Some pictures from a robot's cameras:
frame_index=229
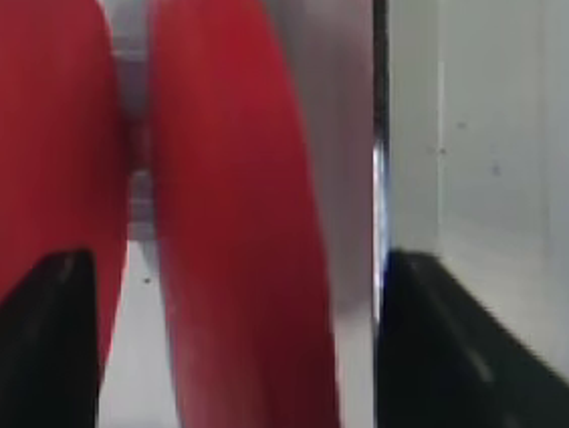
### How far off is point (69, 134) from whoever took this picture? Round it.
15 centimetres

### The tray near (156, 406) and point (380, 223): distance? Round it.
6 centimetres

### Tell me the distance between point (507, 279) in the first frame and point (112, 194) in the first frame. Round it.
7 centimetres

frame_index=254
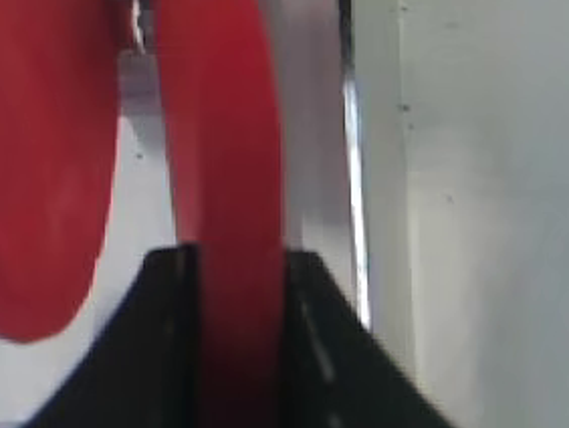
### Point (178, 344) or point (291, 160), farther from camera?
point (291, 160)

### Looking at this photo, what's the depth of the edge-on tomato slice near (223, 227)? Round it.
10 centimetres

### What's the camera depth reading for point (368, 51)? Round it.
19 centimetres

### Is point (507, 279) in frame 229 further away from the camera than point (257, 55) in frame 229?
yes

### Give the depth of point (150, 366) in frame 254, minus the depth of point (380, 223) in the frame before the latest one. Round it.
-9 centimetres

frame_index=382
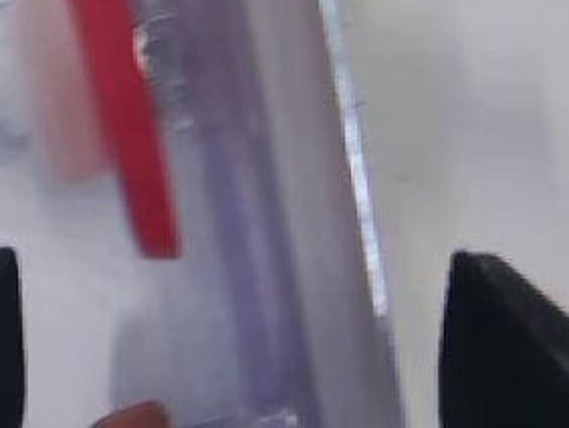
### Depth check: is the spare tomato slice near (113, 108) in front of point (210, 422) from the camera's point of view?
yes

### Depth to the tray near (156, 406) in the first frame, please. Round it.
21 centimetres

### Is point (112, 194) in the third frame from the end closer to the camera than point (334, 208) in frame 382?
yes

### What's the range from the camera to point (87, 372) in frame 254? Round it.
9 centimetres

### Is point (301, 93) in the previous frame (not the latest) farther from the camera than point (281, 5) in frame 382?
no

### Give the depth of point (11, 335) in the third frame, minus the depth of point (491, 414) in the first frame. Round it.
3 centimetres

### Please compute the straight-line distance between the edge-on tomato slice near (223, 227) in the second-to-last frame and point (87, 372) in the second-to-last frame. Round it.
2 centimetres

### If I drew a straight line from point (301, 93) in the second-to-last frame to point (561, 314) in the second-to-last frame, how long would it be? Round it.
7 centimetres

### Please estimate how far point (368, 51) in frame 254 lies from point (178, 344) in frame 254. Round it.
11 centimetres

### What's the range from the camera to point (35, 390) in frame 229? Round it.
9 centimetres

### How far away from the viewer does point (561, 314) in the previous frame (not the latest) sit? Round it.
21 centimetres

